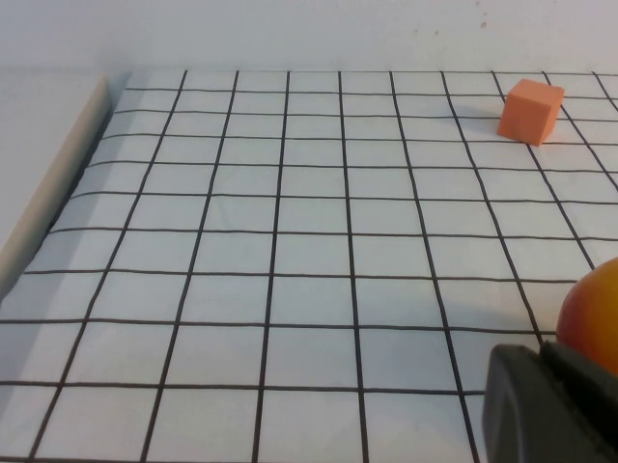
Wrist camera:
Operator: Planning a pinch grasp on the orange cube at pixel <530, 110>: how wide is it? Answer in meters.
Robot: 0.042m
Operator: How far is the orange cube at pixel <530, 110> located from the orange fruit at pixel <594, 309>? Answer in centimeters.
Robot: 26.9cm
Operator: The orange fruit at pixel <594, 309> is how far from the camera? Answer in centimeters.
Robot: 25.4cm
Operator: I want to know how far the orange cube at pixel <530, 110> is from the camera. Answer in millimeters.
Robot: 480mm
